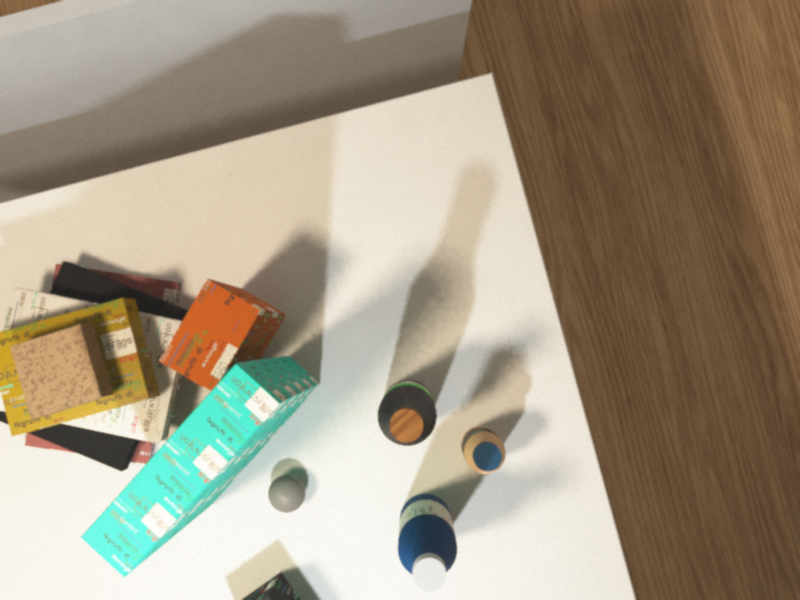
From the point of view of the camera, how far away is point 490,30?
1.861 m

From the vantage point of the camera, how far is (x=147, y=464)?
2.267 ft

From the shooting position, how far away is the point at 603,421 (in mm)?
1819

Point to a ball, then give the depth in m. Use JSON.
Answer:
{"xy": [286, 493], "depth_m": 0.941}

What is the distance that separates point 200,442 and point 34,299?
36.5 cm

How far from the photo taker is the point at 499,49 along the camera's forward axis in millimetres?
1859

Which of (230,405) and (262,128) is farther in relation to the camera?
(262,128)

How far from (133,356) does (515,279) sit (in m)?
0.437

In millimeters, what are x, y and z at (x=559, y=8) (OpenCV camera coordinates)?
(352, -644, 1861)

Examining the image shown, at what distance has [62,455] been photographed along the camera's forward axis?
989 mm

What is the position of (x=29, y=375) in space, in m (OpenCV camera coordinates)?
(-0.377, 0.077, 0.857)

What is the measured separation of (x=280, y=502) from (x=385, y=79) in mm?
678

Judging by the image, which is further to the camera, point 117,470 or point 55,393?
point 117,470

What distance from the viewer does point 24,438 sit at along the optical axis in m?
0.991

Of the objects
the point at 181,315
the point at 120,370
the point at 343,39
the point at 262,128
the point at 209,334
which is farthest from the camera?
the point at 262,128

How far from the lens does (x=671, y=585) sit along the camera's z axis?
180.1 cm

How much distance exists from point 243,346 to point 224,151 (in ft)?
0.914

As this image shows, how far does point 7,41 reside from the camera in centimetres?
85.5
